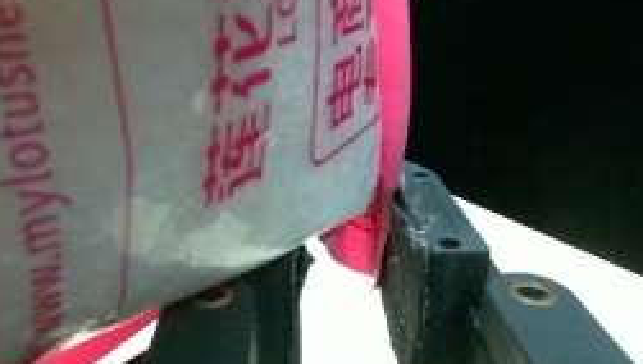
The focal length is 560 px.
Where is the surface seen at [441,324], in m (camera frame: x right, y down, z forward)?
(0.017, 0.020, 0.079)

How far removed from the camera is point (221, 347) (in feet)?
0.205

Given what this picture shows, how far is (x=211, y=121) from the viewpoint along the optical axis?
0.062m

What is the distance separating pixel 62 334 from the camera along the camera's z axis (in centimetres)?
6.2

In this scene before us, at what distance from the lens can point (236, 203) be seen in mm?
70

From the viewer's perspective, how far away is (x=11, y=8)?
0.045m

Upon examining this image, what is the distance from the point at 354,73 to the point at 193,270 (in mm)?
34

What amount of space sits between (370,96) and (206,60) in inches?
1.15

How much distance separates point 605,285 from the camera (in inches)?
11.44

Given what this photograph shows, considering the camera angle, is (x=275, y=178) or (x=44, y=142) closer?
(x=44, y=142)

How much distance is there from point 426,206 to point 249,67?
0.133 feet

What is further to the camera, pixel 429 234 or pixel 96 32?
pixel 429 234

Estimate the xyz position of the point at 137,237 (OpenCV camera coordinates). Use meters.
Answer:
(-0.021, 0.006, 0.062)

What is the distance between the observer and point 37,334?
59mm

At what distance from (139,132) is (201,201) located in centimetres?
1.3

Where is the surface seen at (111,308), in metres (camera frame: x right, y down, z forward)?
(-0.025, 0.015, 0.064)

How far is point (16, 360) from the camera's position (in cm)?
5.9

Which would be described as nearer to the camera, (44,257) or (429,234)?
(44,257)

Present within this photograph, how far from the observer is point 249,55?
61 mm
